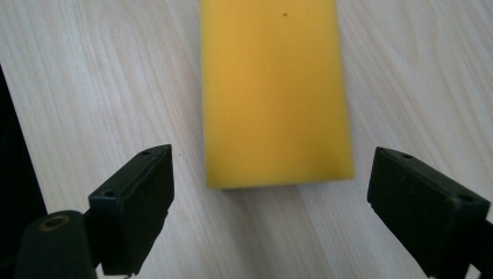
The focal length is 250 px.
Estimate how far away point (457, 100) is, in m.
0.154
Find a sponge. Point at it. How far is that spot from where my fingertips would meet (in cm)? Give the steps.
Where the fingertips would meet: at (265, 158), depth ≈ 11.2 cm
Sponge: at (278, 138), depth ≈ 11.4 cm
Ahead = object depth − fingertip depth = 11.4 − 11.2 = 0.2 cm
Right of the fingertips ≈ 0.6 cm
Down from the fingertips ≈ -0.9 cm
Distance = √(ahead² + right² + down²) = √(0.2² + 0.6² + (-0.9)²) = 1.1 cm
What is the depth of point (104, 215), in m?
0.061
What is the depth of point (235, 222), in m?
0.145
